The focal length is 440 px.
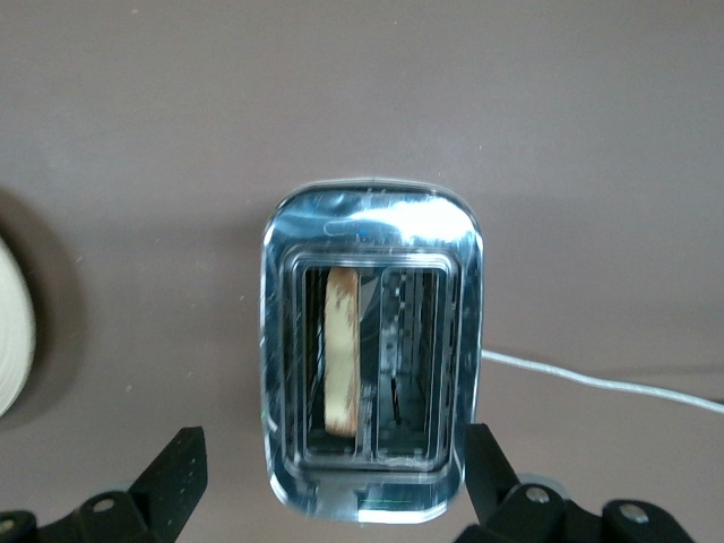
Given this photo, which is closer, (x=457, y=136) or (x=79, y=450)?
(x=457, y=136)

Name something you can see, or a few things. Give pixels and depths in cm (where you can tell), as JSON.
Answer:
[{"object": "toast", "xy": [342, 352], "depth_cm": 28.5}, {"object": "white cord", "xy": [600, 384]}, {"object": "toaster", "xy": [372, 345], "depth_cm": 30.5}]

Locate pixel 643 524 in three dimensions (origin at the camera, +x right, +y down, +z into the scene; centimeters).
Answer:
(5.9, 5.3, 9.1)

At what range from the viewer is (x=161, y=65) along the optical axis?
440 millimetres

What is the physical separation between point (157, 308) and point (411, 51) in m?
0.382

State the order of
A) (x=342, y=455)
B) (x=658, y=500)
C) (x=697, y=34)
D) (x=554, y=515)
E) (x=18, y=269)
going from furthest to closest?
(x=658, y=500) > (x=18, y=269) > (x=697, y=34) > (x=342, y=455) > (x=554, y=515)

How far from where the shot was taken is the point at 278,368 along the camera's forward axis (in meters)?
0.304

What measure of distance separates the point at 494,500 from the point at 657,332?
0.464 metres

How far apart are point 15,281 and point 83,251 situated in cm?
6.6

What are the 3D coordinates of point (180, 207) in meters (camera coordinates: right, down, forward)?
(-0.196, -0.070, 0.464)

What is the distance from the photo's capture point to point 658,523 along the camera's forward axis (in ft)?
0.301

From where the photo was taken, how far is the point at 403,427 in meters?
0.353

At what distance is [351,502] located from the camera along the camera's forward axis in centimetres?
31.8

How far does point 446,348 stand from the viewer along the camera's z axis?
0.307 metres

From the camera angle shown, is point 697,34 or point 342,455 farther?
point 697,34

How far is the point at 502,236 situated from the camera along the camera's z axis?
464 millimetres

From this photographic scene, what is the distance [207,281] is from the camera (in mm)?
477

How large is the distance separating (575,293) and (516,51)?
258mm
